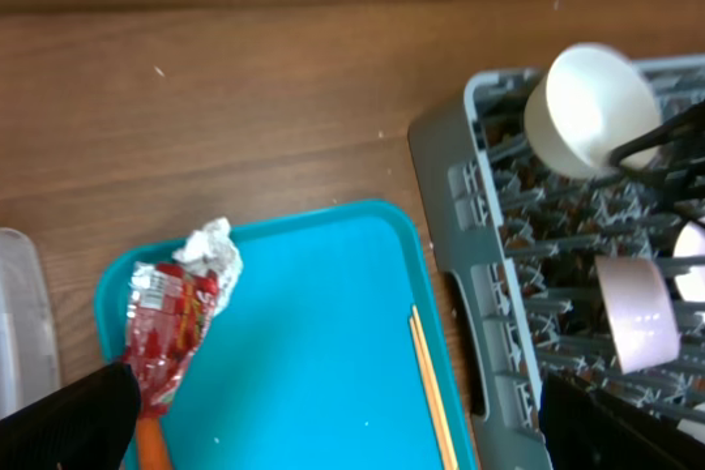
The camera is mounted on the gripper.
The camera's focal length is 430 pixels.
**Question:** To find the white cup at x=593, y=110 in a copy of this photo rotated 180 degrees, should you look on the right or left?
**Answer:** Left.

**Question:** With a dark bar growing down from the image's top, would the white cup stay uncovered longer than the red snack wrapper?
**Answer:** No.

**Question:** The white cup should sit in the middle of the final image. Trimming is not allowed, only adding canvas: which side, left or right?
**Answer:** Right.

**Question:** The red snack wrapper would fall on which page of a book spread, left or right, if the image is printed mirrored?
**Answer:** Right.

**Question:** After exchanging the two side halves of this picture, would the left half contain the red snack wrapper?
**Answer:** No.

